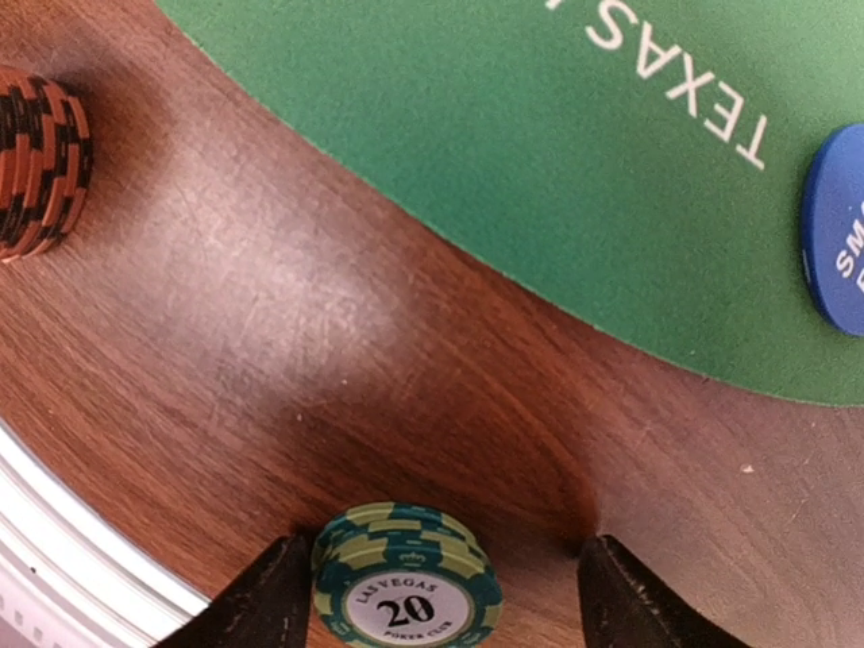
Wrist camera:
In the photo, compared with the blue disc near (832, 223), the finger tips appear lower.
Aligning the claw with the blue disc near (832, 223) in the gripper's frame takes 8 cm right and 8 cm up.
